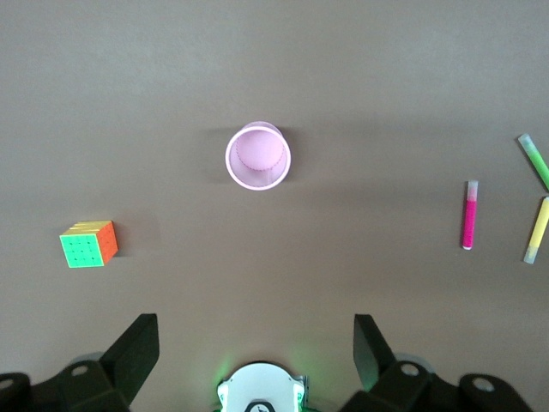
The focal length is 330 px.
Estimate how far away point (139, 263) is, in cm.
62.6
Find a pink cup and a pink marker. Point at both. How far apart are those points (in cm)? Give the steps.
Pink cup: at (257, 155), depth ~ 55.1 cm
Pink marker: at (469, 215), depth ~ 59.9 cm
Offset across the image ~ 39.4 cm
Depth offset = 59.9 - 55.1 = 4.8 cm
Total distance = sqrt(offset across the image**2 + depth offset**2) = sqrt(39.4**2 + 4.8**2) = 39.7 cm
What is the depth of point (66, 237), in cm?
54.0
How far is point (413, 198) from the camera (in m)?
0.592
